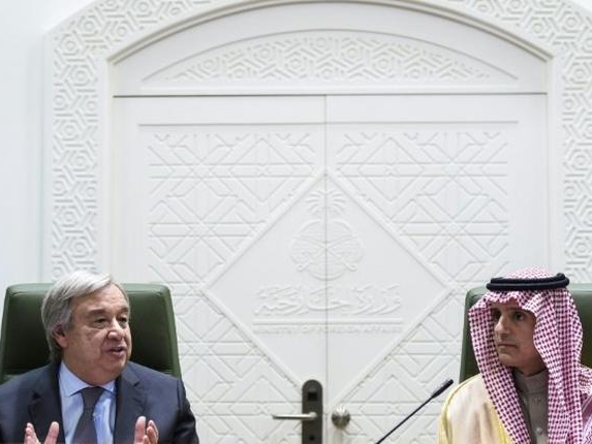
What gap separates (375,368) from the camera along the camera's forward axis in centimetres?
406

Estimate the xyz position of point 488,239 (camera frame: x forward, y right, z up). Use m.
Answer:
(4.10, 0.73, -0.07)

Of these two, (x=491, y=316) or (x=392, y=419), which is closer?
(x=491, y=316)

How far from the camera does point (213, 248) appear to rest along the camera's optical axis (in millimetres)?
4119

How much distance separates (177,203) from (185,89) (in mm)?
450

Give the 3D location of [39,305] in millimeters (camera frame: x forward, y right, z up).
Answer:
(3033, -728, -236)

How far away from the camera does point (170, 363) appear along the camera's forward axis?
10.1ft

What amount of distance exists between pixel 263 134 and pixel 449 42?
804mm

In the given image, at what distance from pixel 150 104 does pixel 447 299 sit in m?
1.38

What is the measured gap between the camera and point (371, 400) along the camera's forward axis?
4.04 m

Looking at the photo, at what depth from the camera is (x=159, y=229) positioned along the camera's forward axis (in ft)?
13.5

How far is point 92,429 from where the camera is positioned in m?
2.83

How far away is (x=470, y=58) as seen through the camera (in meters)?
4.16

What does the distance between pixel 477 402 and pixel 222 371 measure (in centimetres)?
152

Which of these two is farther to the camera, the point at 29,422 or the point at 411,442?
the point at 411,442

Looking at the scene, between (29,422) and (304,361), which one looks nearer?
(29,422)

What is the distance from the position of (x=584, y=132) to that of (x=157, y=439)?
2.14m

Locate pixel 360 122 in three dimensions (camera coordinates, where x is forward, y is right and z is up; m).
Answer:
(4.14, 0.25, 0.39)

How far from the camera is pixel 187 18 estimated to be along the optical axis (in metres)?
4.11

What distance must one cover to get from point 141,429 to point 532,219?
205 centimetres

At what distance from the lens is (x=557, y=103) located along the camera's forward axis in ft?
13.3
